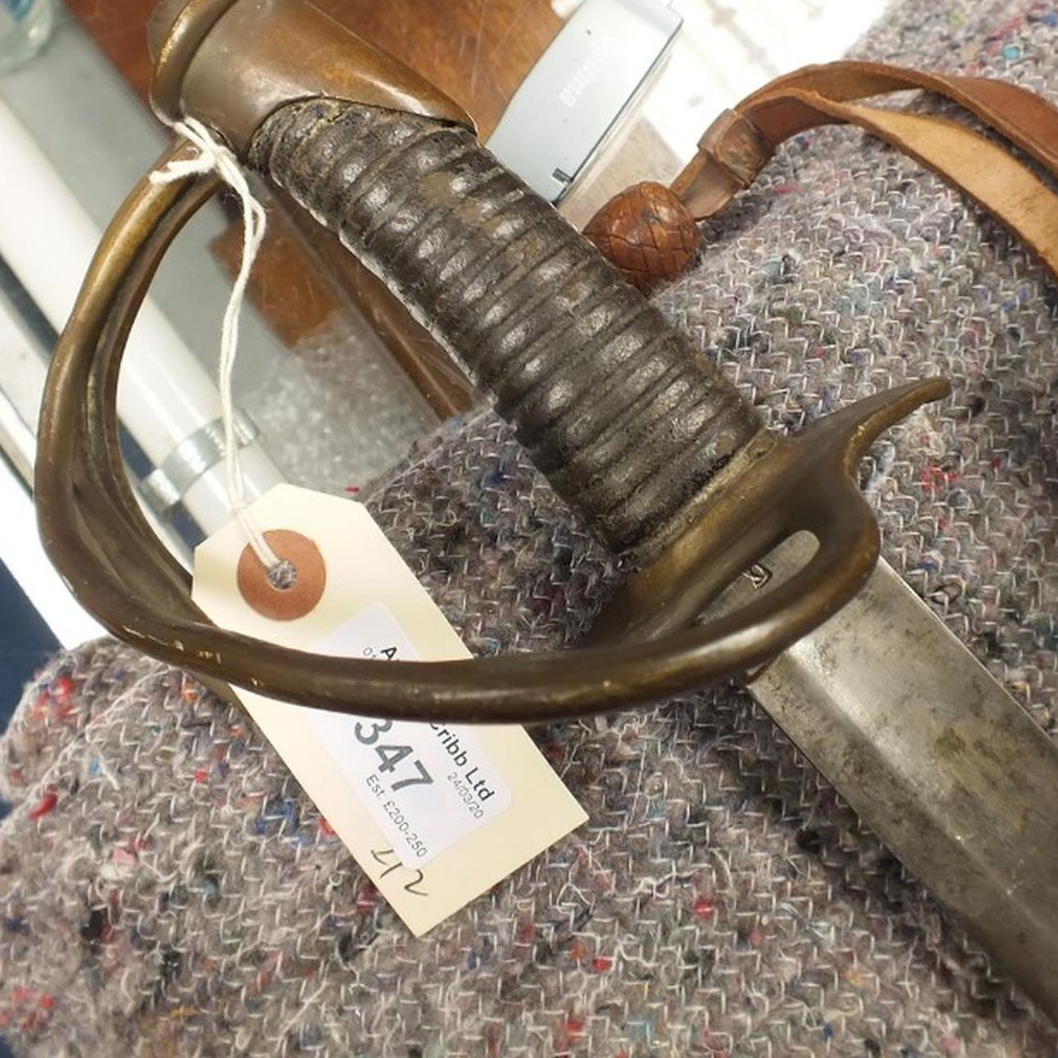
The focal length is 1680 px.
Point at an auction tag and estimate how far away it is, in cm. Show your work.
Pixel: (381, 764)
Opposite edges: (254, 505), (492, 884)
Span in pixels = √((492 − 254)² + (884 − 505)²) = 448 px
Physical span ≈ 8.3 cm
Depth = focal length × physical span ÷ span in pixels = 1680 × 8.3 ÷ 448 = 31.1 cm
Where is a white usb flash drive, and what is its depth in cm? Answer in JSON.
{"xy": [588, 76], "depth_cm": 39.1}
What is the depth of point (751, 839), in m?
0.318
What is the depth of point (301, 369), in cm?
42.5
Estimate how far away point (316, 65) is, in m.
0.301
